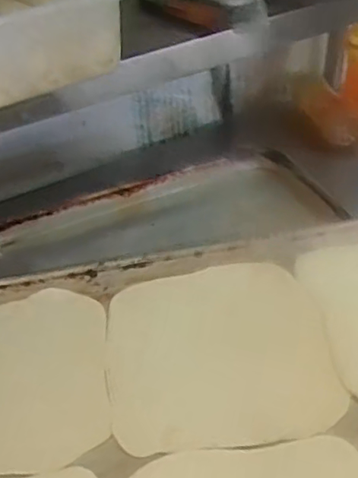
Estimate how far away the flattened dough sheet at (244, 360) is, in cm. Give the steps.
Edges: (108, 394), (349, 394)
True size ≈ 21.1 cm
Apparent size = 349 − 108 = 241 px
Focal length ≈ 560 px
Depth = focal length × true size / apparent size = 560 × 21.1 / 241 = 49.0 cm
